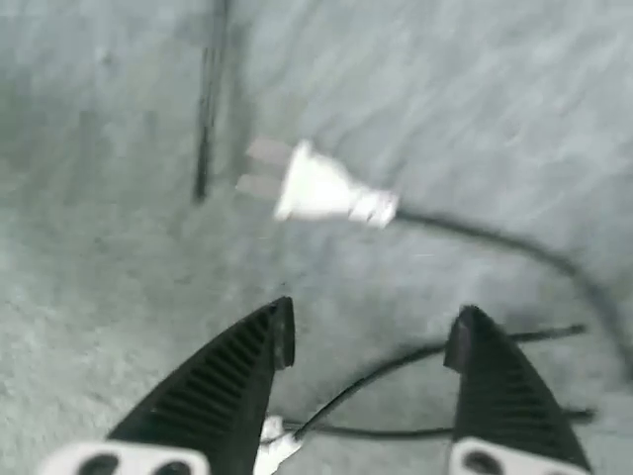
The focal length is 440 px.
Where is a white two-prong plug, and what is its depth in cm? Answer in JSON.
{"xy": [317, 188], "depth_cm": 16.6}
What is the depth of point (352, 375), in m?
0.201
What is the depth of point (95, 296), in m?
0.196
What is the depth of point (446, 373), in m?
0.195
